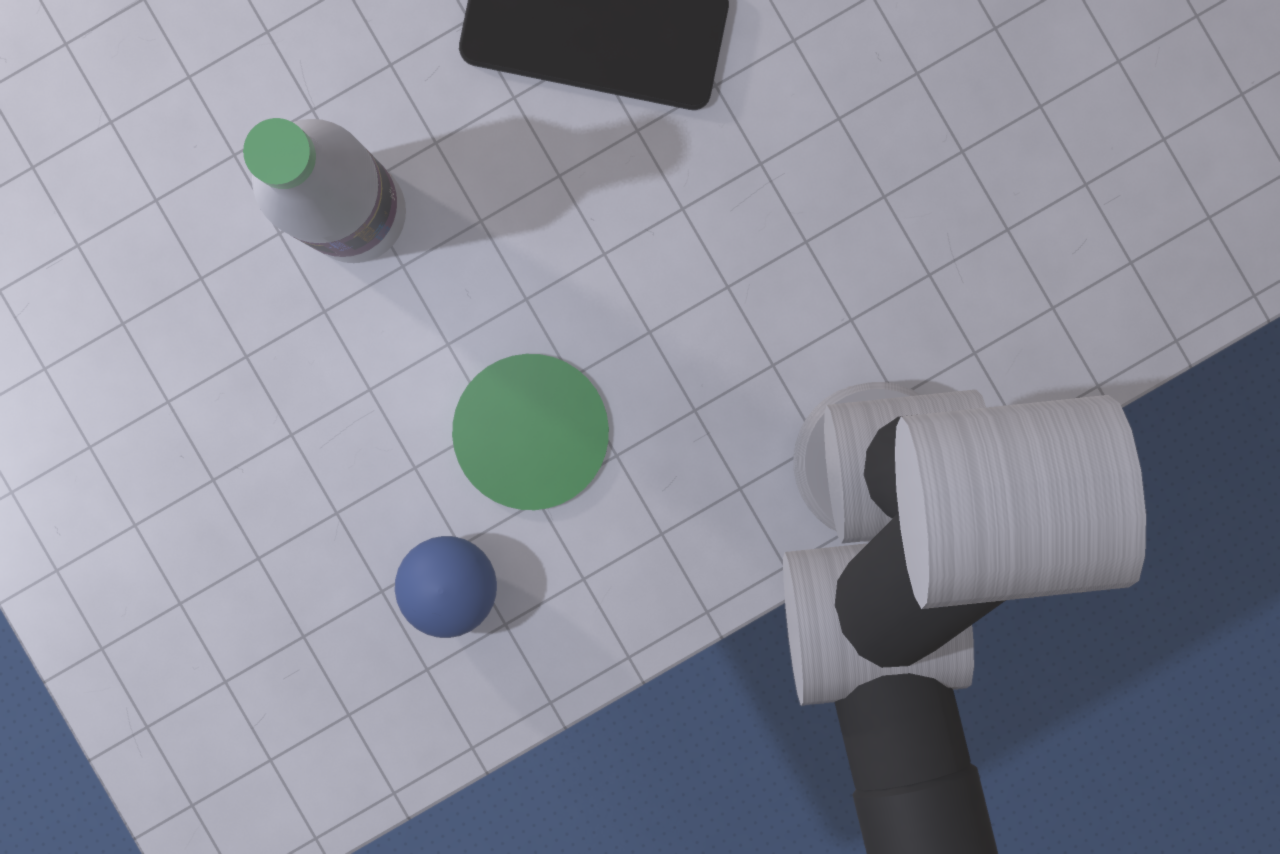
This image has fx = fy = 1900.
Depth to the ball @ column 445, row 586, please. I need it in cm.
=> Close to 103.0 centimeters.
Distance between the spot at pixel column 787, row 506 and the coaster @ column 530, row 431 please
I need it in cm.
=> Straight line: 15.3 centimeters.
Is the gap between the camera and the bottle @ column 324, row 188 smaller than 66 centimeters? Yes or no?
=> no
